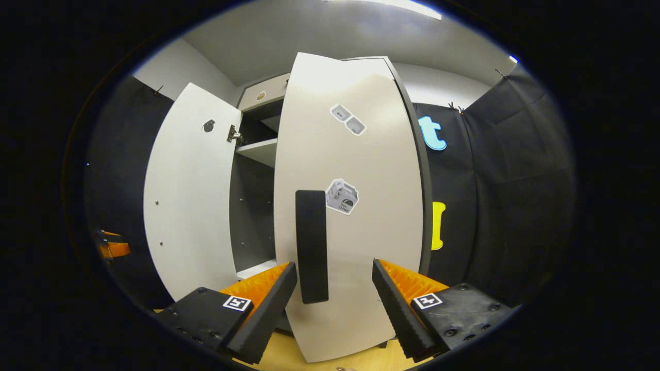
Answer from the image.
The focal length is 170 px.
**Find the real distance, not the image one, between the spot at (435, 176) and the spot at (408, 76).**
The distance is about 118.4 centimeters.

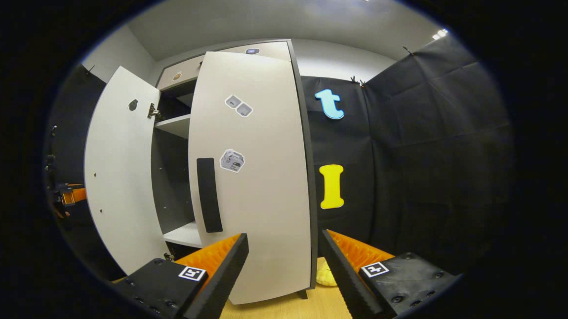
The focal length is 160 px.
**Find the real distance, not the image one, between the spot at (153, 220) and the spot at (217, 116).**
The distance is about 41.7 centimeters.

